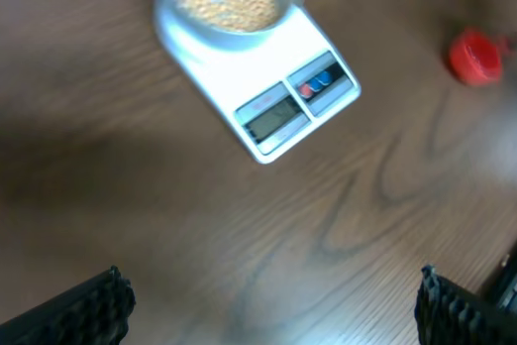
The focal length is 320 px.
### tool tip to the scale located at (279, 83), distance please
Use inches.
11.1

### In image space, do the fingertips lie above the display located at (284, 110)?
no

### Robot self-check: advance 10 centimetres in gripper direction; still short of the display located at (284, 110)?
yes

